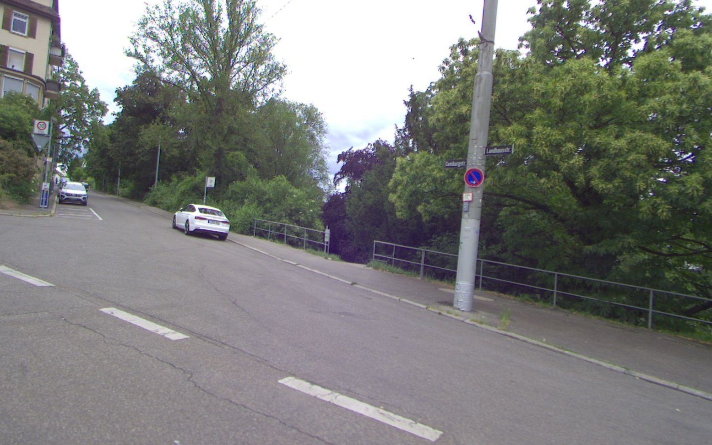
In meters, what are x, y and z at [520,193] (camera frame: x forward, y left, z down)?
(14.71, -5.23, -0.91)

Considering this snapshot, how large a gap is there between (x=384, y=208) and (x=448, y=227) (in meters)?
3.15

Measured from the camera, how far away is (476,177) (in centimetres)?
1020

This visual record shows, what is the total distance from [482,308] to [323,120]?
4813 cm

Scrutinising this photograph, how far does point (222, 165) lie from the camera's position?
1395 inches

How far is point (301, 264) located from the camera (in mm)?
15235

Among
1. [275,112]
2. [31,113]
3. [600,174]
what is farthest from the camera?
[275,112]

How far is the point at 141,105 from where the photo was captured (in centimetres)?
5428

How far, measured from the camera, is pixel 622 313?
1122cm

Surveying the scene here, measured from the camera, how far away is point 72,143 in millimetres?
61407

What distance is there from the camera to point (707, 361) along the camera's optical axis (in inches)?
327

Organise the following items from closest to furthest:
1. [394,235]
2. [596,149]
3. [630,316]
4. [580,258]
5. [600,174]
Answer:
[600,174] → [596,149] → [630,316] → [580,258] → [394,235]

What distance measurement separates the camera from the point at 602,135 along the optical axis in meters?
10.0

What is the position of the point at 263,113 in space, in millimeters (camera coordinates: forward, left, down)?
(33887, 7011, -7970)

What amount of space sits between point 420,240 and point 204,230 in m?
9.62

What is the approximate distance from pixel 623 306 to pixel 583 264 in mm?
3452

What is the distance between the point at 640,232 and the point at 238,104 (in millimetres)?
27933

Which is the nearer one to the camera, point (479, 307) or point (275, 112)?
point (479, 307)

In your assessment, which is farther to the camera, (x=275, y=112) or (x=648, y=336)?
(x=275, y=112)

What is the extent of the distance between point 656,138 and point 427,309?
5694 millimetres

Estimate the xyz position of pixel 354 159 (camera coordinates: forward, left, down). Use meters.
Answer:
(45.32, 0.22, -6.08)

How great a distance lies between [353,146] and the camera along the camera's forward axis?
166 feet
